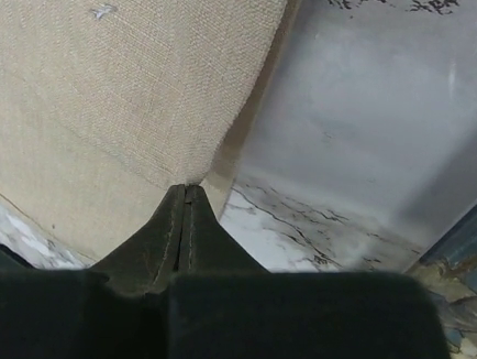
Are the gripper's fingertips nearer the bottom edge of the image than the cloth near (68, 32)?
Yes.
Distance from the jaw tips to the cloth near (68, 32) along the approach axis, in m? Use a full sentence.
Projected onto the approach axis, the distance from the fingertips to the cloth near (68, 32) comes to 0.058m.
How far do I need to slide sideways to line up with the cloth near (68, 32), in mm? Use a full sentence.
The horizontal offset in the image from the tool tip to the cloth near (68, 32) is 46mm left.
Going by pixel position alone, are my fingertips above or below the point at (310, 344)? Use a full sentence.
In the picture, the fingertips are above the point at (310, 344).
